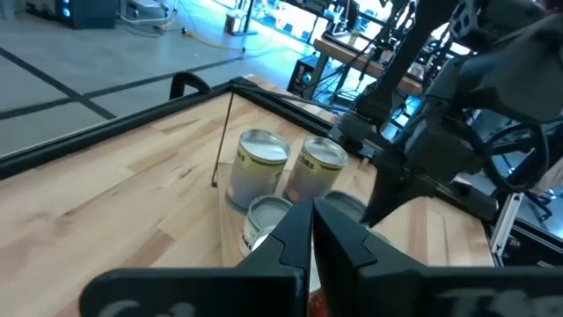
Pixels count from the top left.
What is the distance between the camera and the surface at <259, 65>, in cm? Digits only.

371.0

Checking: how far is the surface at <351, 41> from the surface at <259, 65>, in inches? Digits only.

71.6

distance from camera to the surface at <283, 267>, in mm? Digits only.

58

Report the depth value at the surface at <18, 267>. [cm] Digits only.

29.2

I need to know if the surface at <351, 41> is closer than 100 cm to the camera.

No.

